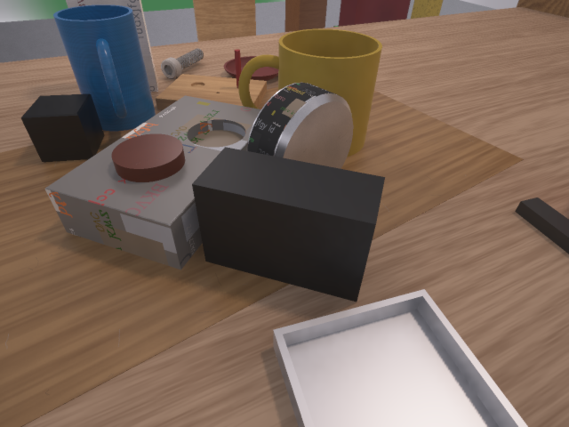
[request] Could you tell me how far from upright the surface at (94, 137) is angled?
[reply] About 0°.
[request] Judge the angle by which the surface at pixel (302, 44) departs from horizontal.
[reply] About 90°.
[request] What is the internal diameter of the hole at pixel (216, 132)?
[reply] About 4.7 cm.
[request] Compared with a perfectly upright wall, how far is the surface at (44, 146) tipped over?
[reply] About 0°.
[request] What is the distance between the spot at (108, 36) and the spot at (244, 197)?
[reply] About 23.6 cm.
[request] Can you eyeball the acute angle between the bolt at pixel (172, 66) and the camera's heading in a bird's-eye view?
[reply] About 21°.
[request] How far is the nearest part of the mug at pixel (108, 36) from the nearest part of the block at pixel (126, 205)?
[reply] About 3.6 cm.
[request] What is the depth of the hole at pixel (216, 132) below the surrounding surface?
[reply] About 1.0 cm.
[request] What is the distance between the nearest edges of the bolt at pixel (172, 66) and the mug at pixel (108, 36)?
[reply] About 8.2 cm.
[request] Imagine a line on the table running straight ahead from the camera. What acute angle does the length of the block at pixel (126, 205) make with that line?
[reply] About 20°.
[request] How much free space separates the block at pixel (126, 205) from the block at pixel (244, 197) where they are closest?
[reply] About 0.9 cm.
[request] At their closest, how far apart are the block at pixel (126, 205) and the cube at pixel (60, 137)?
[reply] About 5.1 cm.
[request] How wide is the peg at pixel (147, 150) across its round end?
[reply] About 4.7 cm.
